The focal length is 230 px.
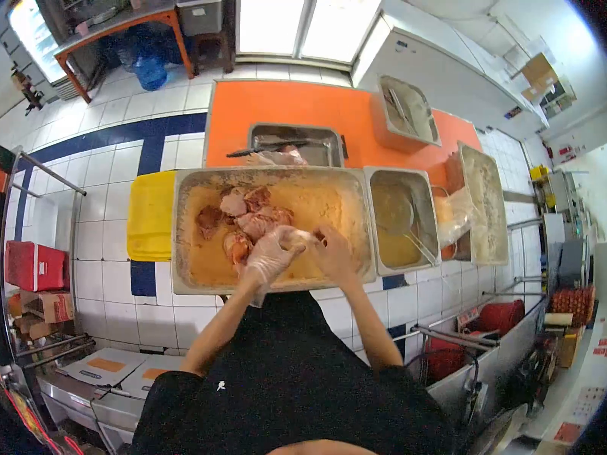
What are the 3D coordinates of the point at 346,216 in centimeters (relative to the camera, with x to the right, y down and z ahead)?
(13.6, -3.5, 72.6)

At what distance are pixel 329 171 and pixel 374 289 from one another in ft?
4.099

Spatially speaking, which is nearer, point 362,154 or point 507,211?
point 362,154

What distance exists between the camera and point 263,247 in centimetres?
46.9

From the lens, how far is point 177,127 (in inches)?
59.76

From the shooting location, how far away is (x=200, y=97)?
156.9cm

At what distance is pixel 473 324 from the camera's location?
1602 millimetres

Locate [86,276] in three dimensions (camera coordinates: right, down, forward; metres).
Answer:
(-1.571, 0.367, 1.122)

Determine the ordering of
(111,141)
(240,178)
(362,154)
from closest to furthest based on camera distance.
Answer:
1. (240,178)
2. (362,154)
3. (111,141)

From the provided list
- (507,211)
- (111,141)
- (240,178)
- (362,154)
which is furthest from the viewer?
(507,211)

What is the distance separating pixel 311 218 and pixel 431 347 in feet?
4.659

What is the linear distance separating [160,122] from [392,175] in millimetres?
1789

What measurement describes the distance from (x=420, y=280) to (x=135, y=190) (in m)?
1.948

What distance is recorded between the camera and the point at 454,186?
86.5 cm

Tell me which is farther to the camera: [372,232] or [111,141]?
[111,141]

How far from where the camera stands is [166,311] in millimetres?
1262

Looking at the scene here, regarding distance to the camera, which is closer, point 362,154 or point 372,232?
point 372,232

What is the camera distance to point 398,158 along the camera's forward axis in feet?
2.860

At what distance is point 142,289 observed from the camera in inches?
48.33

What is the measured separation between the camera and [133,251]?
0.789 metres

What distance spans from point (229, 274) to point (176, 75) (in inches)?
73.58

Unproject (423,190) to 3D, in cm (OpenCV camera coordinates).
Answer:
(41.5, -12.7, 72.3)

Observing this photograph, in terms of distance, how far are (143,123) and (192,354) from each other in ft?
6.460
